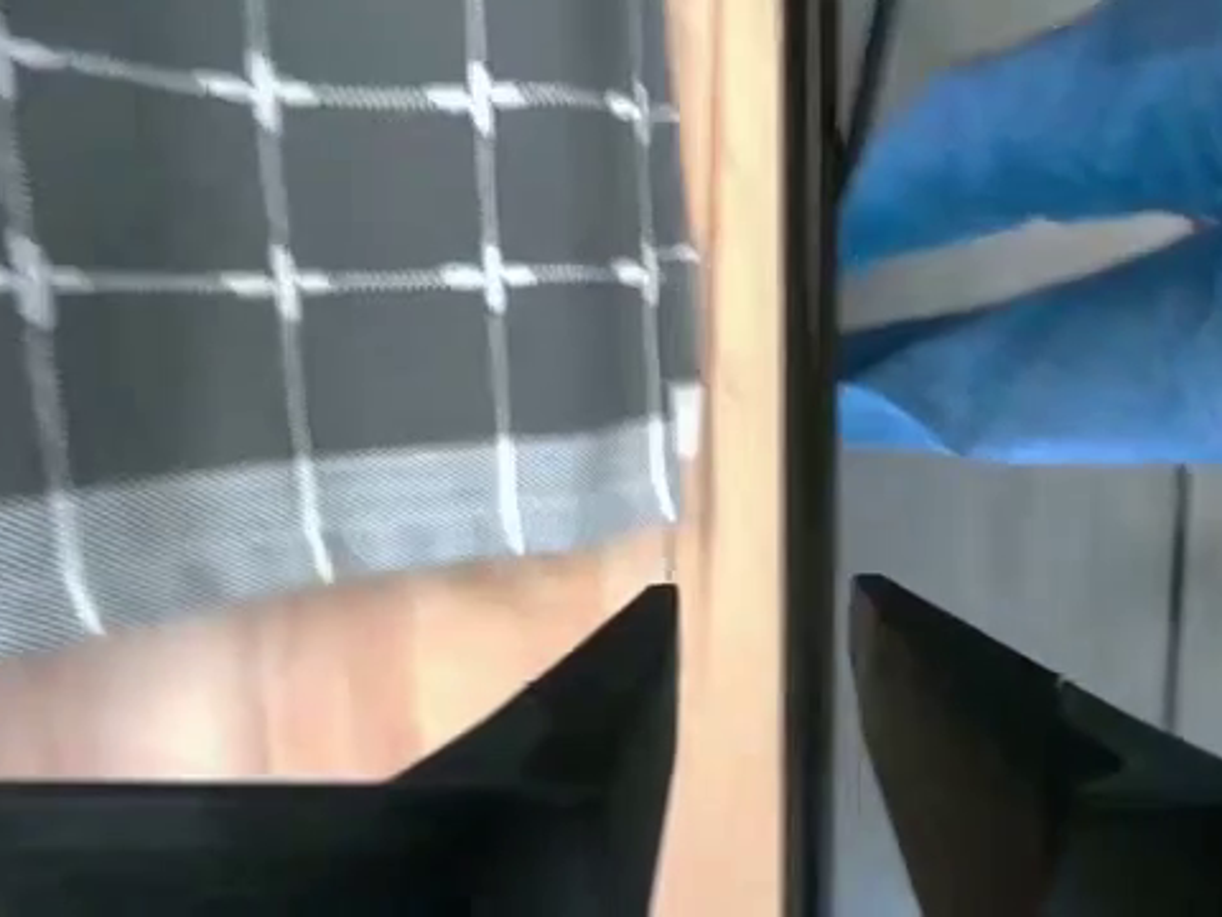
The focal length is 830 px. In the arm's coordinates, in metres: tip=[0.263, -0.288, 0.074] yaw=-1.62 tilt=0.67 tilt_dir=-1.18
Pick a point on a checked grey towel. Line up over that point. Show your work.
Checked grey towel: pixel (291, 255)
Where the gripper would land: (526, 531)
Offset right in the image ≈ -0.045 m
Offset up in the image ≈ 0.053 m
Image right, in the arm's axes = (cos(yaw), sin(yaw)) = (cos(-1.62), sin(-1.62)) = (-0.049, -0.999)
Image up, in the arm's axes = (-sin(yaw), cos(yaw)) = (0.999, -0.049)
Move = offset right × image right + offset up × image up = -0.045 × (-0.049, -0.999) + 0.053 × (0.999, -0.049) = (0.055, 0.042) m
New position = tip + move = (0.263, -0.288) + (0.055, 0.042) = (0.318, -0.246) m
Length of the move = √(0.055² + 0.042²) = 0.069 m
Already lined up (within 0.02 m)? 0.069 ≥ 0.02, so no
